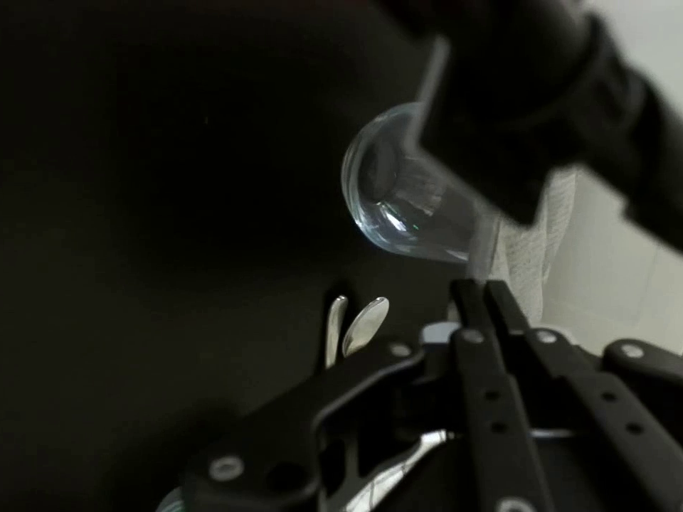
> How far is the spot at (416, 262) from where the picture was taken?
approximately 0.394 m
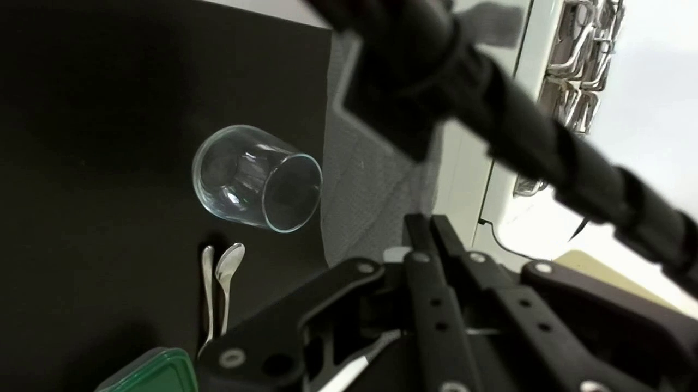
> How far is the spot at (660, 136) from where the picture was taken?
approximately 1.032 m
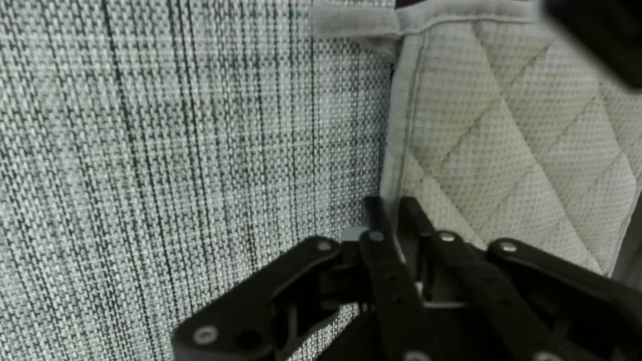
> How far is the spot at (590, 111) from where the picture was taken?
approximately 0.195 m
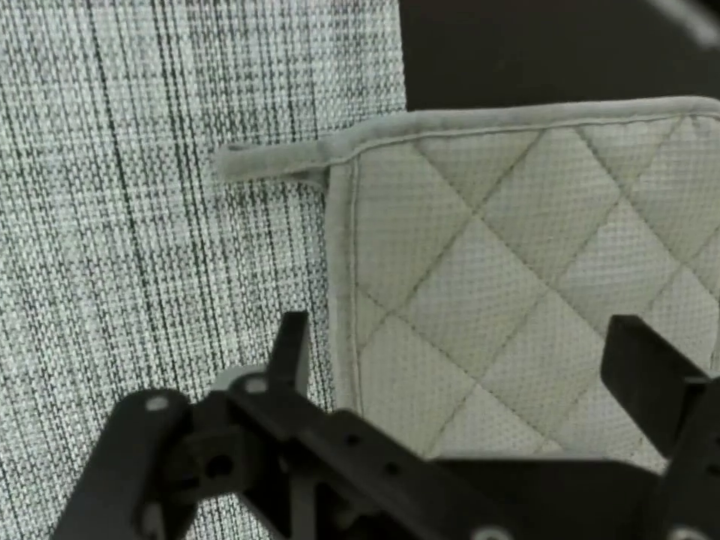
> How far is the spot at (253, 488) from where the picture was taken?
approximately 0.114 m
